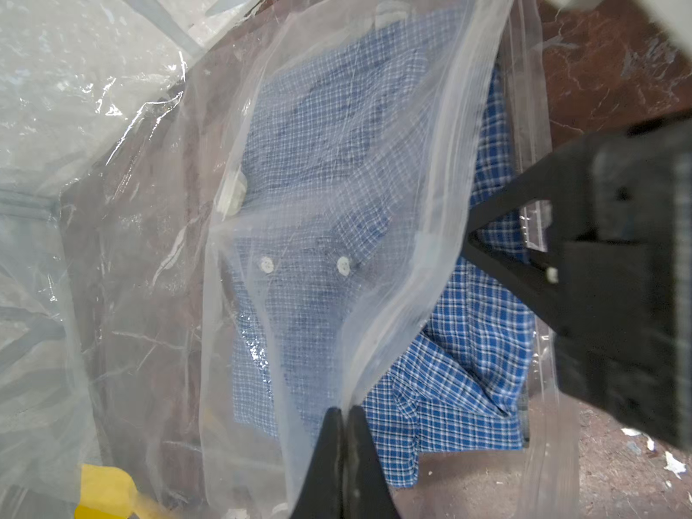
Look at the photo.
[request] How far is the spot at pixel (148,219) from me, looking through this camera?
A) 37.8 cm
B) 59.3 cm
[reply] A
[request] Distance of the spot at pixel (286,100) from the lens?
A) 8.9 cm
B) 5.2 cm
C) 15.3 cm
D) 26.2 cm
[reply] D
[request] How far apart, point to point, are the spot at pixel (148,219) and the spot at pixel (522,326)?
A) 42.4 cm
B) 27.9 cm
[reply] A
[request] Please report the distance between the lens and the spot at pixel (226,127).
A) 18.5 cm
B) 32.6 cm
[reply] B
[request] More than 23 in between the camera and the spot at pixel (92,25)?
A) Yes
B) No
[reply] B
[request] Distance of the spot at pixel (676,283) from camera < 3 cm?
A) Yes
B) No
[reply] B
